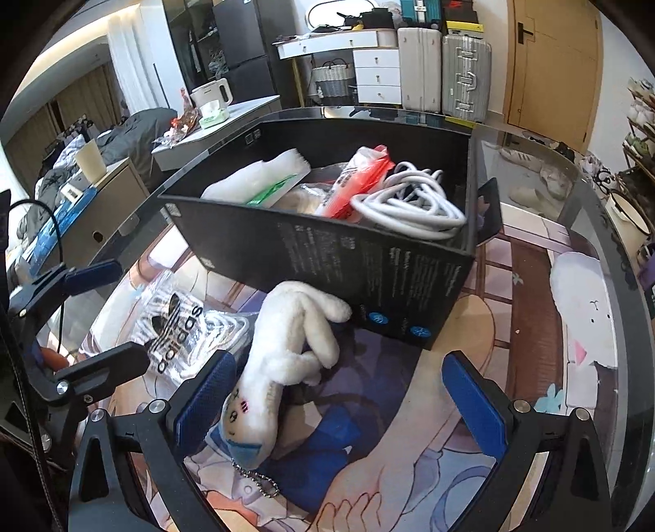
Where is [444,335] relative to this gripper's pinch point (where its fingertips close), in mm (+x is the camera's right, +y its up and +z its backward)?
(58, 7, -2)

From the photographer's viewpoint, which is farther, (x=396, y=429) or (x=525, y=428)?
(x=396, y=429)

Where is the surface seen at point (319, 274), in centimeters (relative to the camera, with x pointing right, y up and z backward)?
(-0.9, 0.4, -11.3)

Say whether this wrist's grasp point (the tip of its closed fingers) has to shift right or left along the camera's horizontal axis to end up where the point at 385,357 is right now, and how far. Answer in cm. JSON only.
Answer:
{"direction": "right", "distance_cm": 2.3}

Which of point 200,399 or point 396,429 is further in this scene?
point 396,429

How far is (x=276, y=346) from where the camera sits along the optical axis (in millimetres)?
101

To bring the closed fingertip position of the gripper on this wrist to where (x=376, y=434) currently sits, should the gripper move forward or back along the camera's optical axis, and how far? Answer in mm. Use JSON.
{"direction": "back", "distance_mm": 24}

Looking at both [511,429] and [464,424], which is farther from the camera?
[464,424]

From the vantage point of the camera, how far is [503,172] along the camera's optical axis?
0.25 m

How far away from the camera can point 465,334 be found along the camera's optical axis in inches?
5.10

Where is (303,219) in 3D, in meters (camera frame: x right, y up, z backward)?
(-0.013, 0.023, -0.087)

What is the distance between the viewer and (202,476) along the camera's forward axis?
9.3 centimetres

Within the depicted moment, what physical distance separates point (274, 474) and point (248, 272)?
116 millimetres

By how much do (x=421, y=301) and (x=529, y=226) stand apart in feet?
0.56

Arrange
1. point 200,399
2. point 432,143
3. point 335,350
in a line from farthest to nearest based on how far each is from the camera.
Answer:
point 432,143, point 335,350, point 200,399

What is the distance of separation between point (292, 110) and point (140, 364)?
1.944 feet

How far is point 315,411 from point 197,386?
6.3cm

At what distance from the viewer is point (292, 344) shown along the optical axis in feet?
0.34

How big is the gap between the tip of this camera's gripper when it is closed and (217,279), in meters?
0.11

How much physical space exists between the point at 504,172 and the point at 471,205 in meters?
0.26

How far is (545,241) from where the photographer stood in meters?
0.16

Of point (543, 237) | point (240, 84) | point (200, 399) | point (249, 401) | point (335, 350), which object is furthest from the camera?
point (240, 84)

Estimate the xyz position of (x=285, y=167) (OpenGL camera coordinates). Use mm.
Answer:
(-42, 90, -177)

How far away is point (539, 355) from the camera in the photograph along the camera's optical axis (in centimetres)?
11.2

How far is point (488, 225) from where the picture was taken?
0.10 m

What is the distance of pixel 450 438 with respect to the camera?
98 mm

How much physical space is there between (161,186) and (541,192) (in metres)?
0.57
